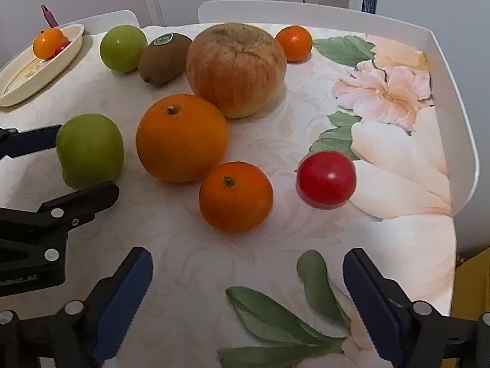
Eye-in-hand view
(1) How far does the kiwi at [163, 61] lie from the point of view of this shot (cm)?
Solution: 21 cm or so.
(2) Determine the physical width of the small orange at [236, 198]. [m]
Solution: I'd estimate 0.04 m.
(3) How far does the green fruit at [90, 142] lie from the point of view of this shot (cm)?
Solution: 14 cm from the camera.
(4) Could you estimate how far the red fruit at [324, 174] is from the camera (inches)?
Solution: Around 5 in.
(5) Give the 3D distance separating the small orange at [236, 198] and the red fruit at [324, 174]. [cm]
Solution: Close to 5 cm.
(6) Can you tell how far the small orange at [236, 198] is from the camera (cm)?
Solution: Roughly 13 cm.
